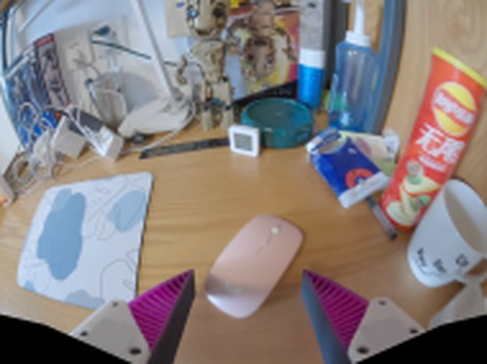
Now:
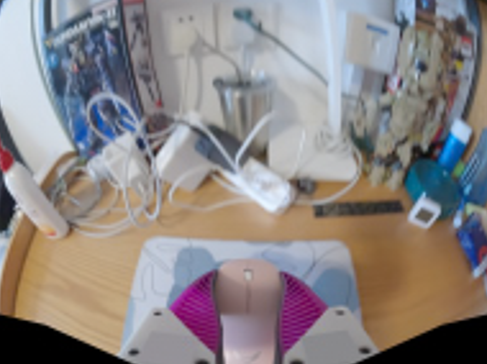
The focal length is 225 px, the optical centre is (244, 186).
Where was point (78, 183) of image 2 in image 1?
[24, 171]
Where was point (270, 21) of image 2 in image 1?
[121, 30]
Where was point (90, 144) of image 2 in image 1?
[31, 143]
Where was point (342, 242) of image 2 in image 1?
[149, 172]
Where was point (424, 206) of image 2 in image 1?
[236, 132]
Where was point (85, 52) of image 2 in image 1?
[22, 80]
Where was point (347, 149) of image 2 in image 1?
[183, 106]
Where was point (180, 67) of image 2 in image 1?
[76, 78]
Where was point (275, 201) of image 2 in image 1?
[105, 149]
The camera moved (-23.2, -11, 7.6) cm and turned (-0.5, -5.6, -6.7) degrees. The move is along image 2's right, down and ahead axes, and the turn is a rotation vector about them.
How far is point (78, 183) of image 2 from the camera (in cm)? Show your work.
Same point in image 1: (24, 171)
Lens distortion: too large to triangulate
Depth ≈ 36.2 cm
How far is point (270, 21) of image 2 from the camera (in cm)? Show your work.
Same point in image 1: (121, 30)
Lens distortion: too large to triangulate
Depth ≈ 27.9 cm
